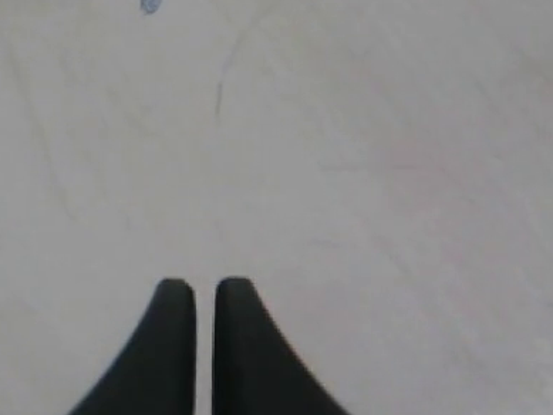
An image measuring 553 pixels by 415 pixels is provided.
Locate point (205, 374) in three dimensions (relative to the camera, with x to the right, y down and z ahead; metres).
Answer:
(-0.011, 0.024, 0.105)

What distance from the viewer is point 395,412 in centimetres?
17.8

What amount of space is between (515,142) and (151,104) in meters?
0.07

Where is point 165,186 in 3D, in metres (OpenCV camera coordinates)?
(-0.025, -0.005, 0.155)

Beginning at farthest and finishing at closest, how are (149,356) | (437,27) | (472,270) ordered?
(472,270)
(437,27)
(149,356)

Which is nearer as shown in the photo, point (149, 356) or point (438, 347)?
point (149, 356)

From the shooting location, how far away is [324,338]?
170mm

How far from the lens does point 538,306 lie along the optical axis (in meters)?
0.16

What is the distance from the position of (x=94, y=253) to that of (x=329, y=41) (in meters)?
0.07

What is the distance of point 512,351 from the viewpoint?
0.17m

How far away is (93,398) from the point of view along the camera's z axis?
0.264 feet

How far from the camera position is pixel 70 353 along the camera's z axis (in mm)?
177

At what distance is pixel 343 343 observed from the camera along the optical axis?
0.560 ft

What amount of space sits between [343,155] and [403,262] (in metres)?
0.03

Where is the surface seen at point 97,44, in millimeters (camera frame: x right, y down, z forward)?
(-37, -34, 142)

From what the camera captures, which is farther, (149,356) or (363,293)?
(363,293)

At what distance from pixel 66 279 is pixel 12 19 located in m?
0.06

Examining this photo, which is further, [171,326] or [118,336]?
[118,336]

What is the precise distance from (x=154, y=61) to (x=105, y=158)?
0.03m

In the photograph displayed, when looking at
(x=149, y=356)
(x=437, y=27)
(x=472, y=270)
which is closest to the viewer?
(x=149, y=356)

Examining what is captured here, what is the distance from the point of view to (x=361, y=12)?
5.39 inches

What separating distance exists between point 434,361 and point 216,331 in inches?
3.43

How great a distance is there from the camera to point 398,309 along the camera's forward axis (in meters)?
0.17
